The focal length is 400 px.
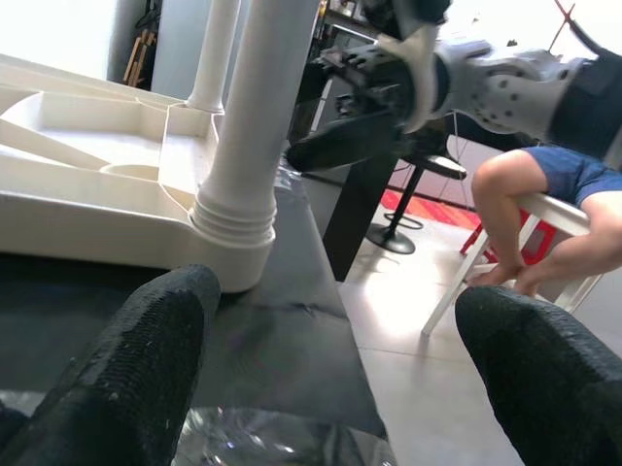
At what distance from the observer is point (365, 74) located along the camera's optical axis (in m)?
0.26

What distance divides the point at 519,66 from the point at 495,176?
0.95 m

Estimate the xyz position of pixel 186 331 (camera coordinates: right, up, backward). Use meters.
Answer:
(-0.026, -0.020, -0.079)

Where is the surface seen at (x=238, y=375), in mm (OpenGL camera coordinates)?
(-46, -85, -238)

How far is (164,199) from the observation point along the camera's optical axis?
0.29 meters

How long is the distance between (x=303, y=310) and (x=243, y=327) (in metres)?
0.06

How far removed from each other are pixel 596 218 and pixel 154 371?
1.21 metres

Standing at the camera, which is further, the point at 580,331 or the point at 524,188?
the point at 524,188

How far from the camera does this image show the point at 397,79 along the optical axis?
0.26 metres

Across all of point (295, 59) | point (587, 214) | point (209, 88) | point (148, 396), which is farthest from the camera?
point (587, 214)

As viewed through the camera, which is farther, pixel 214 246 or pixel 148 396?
pixel 214 246

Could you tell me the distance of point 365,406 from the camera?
0.25 meters

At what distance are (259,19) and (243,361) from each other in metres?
0.20

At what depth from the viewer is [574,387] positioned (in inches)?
2.54

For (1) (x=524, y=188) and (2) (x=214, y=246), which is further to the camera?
(1) (x=524, y=188)

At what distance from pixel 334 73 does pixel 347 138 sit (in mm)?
86

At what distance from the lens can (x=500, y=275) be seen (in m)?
1.28

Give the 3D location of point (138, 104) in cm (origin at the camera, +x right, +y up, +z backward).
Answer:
(-21.3, 15.8, -47.4)

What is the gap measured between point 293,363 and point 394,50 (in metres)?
0.22

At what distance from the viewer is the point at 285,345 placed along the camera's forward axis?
27.6 cm

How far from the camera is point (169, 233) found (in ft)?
0.86

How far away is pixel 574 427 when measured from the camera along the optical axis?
0.212 feet

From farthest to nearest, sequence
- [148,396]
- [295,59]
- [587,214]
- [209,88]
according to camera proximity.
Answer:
[587,214], [209,88], [295,59], [148,396]
